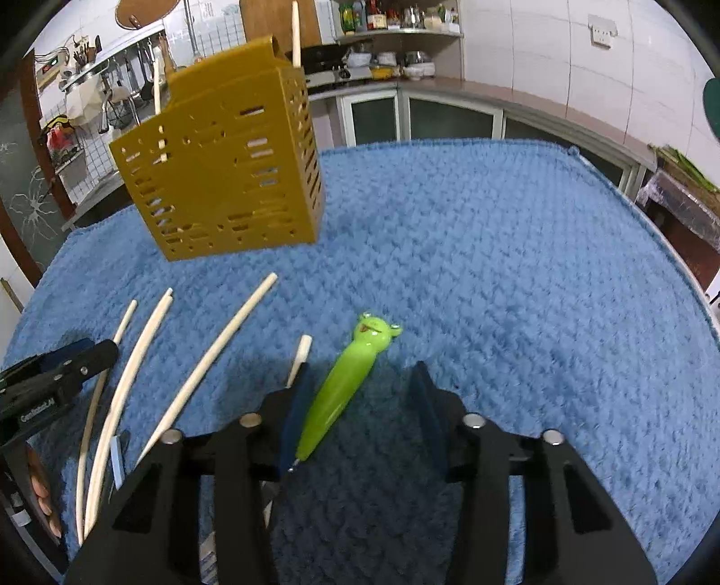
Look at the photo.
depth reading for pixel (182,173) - 153 millimeters.
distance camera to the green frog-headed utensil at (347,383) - 121 millimeters.
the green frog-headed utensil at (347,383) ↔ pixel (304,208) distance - 122 millimeters.
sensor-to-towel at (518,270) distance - 166 millimeters.
